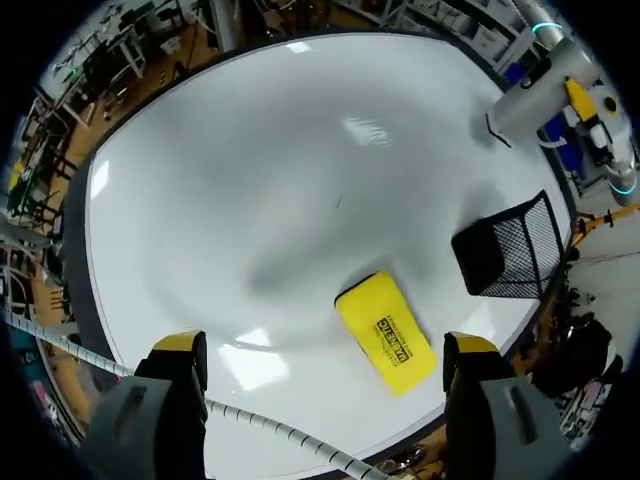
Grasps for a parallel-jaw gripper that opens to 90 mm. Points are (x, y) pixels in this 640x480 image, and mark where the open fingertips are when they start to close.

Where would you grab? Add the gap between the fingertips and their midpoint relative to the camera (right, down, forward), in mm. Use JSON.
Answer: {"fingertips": [[352, 358], [417, 311]], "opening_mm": 72, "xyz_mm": [54, 80, 169]}

